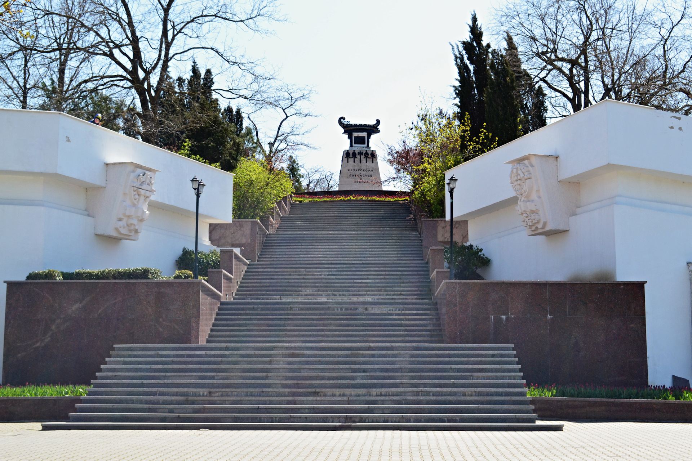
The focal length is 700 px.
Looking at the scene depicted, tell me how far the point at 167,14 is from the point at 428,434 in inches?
940

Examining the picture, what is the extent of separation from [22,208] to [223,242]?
862 centimetres

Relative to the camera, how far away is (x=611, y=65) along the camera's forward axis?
94.0ft

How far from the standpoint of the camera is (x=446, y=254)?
73.6ft

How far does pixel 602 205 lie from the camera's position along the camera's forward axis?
16797 millimetres

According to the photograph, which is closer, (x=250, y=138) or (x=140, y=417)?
(x=140, y=417)

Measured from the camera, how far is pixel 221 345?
1484cm

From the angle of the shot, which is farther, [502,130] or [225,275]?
[502,130]

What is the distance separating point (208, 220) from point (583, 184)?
12509 millimetres

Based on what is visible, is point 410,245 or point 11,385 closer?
point 11,385

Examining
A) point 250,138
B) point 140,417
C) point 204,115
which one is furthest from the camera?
point 250,138

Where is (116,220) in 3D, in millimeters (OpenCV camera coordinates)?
(-6095, -273, 18719)

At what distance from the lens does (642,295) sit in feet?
50.5

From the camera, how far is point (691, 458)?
8.61 metres

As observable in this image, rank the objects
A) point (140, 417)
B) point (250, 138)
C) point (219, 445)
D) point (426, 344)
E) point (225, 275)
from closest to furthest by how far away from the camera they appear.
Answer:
1. point (219, 445)
2. point (140, 417)
3. point (426, 344)
4. point (225, 275)
5. point (250, 138)

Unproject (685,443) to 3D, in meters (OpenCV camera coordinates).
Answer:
(4.72, 2.97, 9.79)

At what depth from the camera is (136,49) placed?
28.6m

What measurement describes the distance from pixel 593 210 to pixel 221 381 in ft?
32.1

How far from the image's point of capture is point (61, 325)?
15.6 meters

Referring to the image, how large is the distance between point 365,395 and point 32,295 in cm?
797

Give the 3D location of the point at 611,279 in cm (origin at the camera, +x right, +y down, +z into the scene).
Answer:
(609, 113, 1617)

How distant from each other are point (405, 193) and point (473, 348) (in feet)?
74.1

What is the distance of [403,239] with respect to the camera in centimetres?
2494
